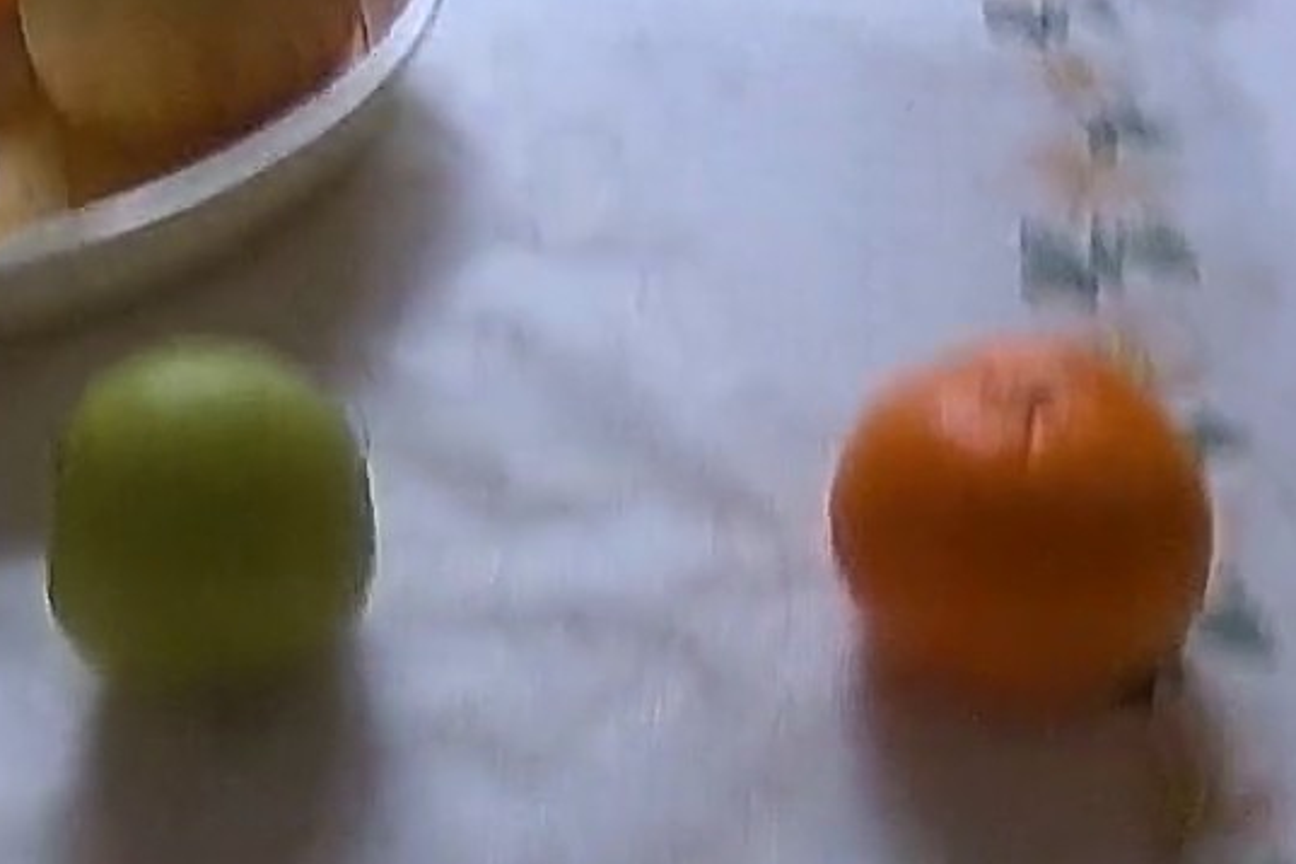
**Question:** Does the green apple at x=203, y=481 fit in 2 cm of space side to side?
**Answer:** No

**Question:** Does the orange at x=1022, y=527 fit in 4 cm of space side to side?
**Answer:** No

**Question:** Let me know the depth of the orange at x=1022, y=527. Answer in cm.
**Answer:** 24.7 cm

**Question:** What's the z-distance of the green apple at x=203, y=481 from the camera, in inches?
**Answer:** 9.8 in

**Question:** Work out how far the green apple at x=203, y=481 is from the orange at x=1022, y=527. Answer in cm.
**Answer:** 11.5 cm

